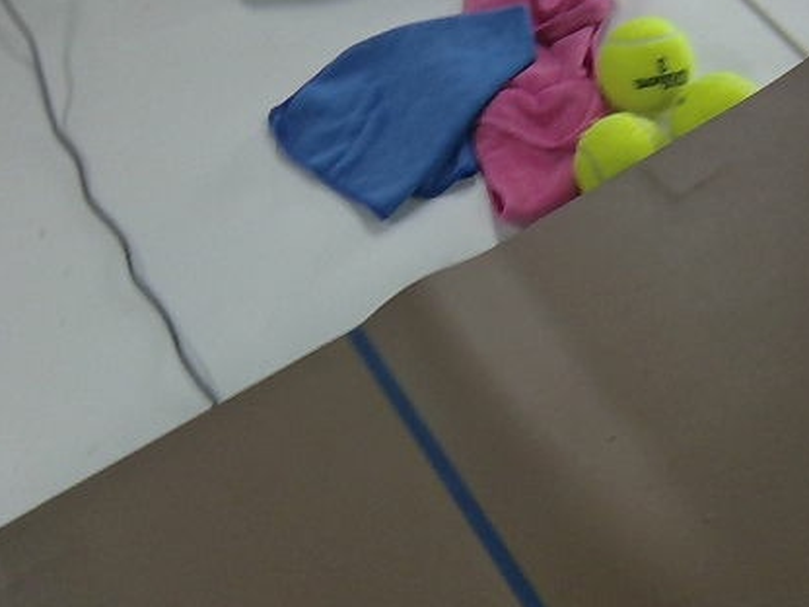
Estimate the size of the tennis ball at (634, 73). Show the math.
True size ~ 7.0 cm
Edges: (608, 100), (678, 30)
Size in pixels = sqrt((678 - 608)**2 + (100 - 30)**2) = 99 px
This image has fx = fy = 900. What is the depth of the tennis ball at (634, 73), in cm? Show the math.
Depth = focal length * true size / size in pixels = 900 * 7.0 / 99 = 63.6 cm
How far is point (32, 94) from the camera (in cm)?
74.4
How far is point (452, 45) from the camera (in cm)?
72.0
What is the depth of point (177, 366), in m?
0.626
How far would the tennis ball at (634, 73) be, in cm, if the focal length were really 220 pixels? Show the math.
Depth = focal length * true size / size in pixels = 220 * 7.0 / 99 = 15.6 cm
